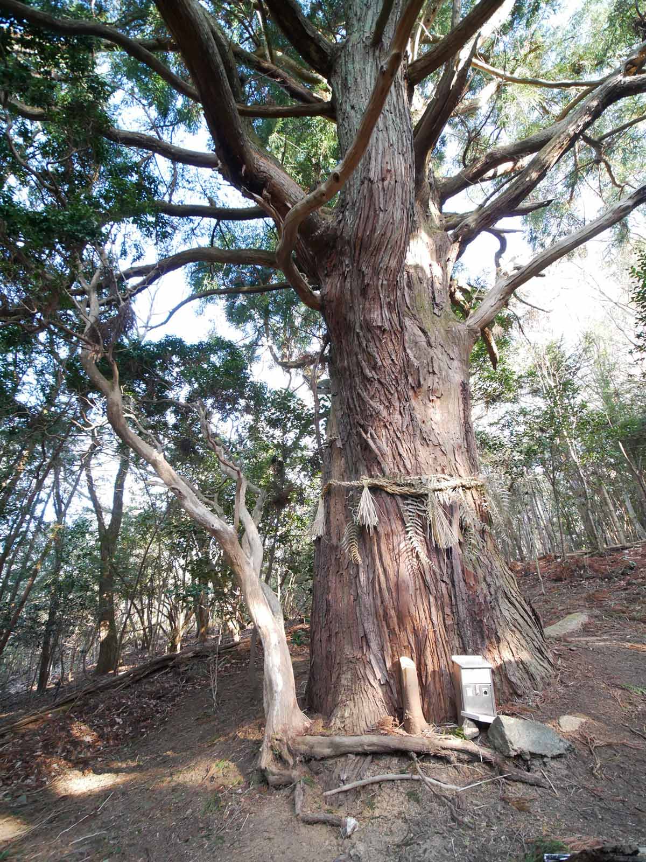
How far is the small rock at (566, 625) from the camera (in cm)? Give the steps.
Opposite edges: (546, 637), (588, 615)
Real size ≈ 41.7 cm
Size in pixels = sqrt((588 - 546)^2 + (637 - 615)^2) = 47 px
Focal length ≈ 420 px
Depth = focal length * real size / size in pixels = 420 * 41.7 / 47 = 372.6 cm
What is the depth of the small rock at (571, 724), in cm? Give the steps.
Opposite edges: (557, 721), (585, 724)
Real size ≈ 13.0 cm
Size in pixels = sqrt((585 - 557)^2 + (724 - 721)^2) = 28 px
Depth = focal length * real size / size in pixels = 420 * 13.0 / 28 = 195.0 cm
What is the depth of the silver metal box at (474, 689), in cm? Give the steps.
Opposite edges: (471, 655), (478, 722)
Real size ≈ 31.6 cm
Size in pixels = sqrt((478 - 471)^2 + (722 - 655)^2) = 67 px
Depth = focal length * real size / size in pixels = 420 * 31.6 / 67 = 198.1 cm
